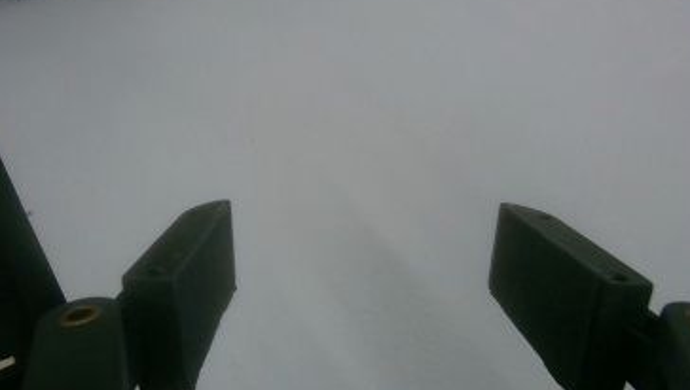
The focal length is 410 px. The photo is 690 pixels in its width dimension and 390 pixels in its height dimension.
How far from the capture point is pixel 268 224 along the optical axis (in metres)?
0.23

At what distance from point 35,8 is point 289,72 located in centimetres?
21.7

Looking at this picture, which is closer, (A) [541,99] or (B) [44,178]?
(B) [44,178]

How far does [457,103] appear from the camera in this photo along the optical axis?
0.920ft

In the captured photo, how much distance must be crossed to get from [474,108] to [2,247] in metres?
0.31

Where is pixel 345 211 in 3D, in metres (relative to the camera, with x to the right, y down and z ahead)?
(0.000, 0.009, 0.238)

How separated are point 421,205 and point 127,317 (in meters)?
0.19

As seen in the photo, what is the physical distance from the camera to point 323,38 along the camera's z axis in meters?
0.31

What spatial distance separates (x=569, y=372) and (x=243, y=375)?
0.522ft

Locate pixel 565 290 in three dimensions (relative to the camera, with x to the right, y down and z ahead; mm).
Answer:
(41, 18, 77)

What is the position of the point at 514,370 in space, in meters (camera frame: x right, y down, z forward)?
(0.082, 0.085, 0.202)

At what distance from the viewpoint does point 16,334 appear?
0.22 m

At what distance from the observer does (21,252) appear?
23.4 cm

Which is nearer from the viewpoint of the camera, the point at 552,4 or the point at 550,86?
the point at 550,86

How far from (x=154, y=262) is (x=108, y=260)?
17.9 cm

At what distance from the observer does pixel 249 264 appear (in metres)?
0.22

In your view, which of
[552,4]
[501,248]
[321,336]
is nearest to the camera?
[501,248]

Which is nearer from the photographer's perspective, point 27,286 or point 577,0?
point 27,286

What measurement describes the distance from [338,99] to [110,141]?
0.15m

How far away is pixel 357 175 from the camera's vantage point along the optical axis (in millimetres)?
251

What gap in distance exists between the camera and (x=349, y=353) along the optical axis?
202 millimetres

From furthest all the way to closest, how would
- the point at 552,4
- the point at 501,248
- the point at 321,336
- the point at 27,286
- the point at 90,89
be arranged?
1. the point at 552,4
2. the point at 90,89
3. the point at 27,286
4. the point at 321,336
5. the point at 501,248

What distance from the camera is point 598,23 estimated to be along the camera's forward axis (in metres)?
0.32
